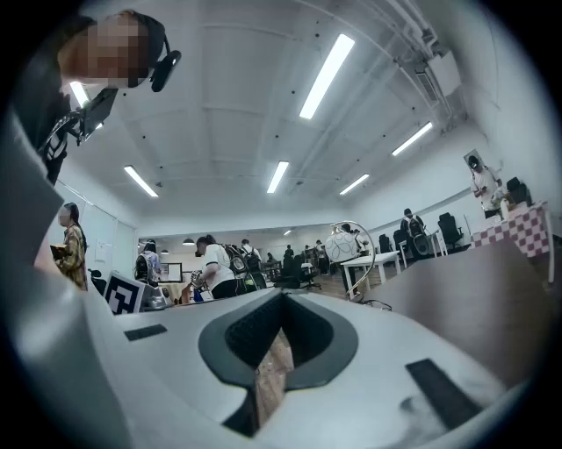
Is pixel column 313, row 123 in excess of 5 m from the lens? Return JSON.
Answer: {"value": false}
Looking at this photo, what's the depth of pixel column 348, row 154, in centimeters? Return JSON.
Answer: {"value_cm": 320.7}
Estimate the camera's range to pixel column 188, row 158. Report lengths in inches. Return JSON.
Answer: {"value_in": 106.7}
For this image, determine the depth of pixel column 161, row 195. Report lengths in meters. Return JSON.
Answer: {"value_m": 3.356}
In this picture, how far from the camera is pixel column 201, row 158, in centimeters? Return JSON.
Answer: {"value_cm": 283.8}
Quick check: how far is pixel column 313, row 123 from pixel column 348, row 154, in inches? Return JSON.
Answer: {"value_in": 57.0}
